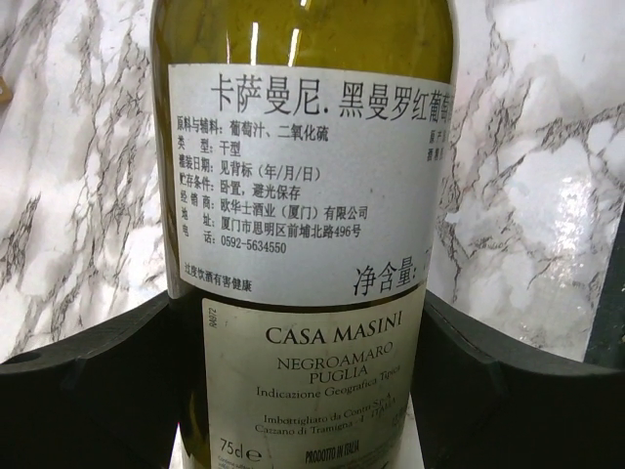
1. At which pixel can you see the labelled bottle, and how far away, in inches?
x=303, y=147, 2.7 inches
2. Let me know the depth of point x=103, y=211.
around 10.9 inches
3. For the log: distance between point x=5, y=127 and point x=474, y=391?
around 16.5 inches
